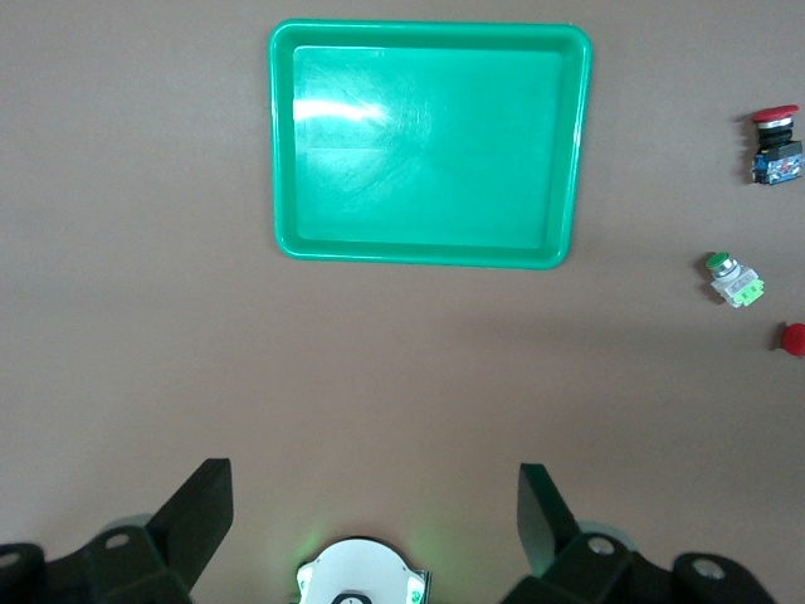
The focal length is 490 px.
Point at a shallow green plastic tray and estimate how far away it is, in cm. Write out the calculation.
Pixel: (425, 139)
Edge pixels: (272, 142), (578, 147)
Span in pixels = sqrt((578 - 272)^2 + (147 - 142)^2) = 306 px
True span: about 33.4 cm
Distance = focal length * true span / span in pixels = 490 * 33.4 / 306 = 53.5 cm
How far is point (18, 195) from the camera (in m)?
0.586
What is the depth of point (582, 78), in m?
0.501
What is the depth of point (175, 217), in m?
0.585
